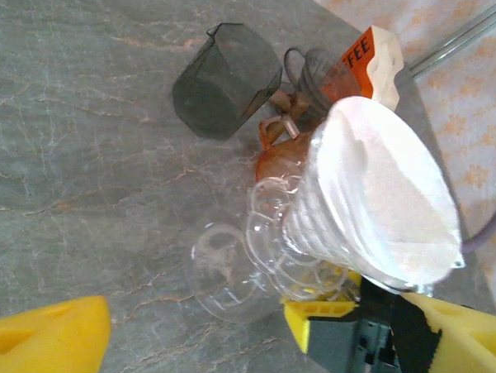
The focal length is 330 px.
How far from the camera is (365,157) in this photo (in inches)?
6.85

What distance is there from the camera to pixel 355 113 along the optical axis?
0.18 meters

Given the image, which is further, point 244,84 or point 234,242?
point 234,242

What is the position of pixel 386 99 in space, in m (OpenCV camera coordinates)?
(0.209, -0.130, 0.490)

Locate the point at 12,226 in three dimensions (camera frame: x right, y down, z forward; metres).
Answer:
(-0.176, 0.030, 0.238)

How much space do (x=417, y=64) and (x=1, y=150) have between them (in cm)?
97.0

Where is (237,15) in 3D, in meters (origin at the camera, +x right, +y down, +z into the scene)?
(-0.017, -0.264, 0.505)

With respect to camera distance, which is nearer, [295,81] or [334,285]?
[334,285]

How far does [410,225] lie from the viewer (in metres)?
0.17

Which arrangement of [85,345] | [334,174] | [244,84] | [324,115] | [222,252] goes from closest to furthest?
[85,345], [334,174], [244,84], [222,252], [324,115]

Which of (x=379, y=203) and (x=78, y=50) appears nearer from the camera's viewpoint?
(x=379, y=203)

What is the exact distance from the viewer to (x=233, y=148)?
0.40 metres

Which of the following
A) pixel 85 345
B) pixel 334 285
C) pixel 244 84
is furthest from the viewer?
pixel 244 84

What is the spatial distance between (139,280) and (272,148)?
20.8 centimetres

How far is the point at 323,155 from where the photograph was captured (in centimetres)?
16.2

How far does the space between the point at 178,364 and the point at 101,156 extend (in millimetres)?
195

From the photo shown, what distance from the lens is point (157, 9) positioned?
1.349 feet

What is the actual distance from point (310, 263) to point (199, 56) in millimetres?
226

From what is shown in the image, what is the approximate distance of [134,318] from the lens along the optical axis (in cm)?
26.3

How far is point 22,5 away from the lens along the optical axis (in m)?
0.31

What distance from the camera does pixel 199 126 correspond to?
36.3cm

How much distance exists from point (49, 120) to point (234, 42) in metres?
0.19

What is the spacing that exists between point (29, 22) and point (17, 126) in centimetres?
11.5
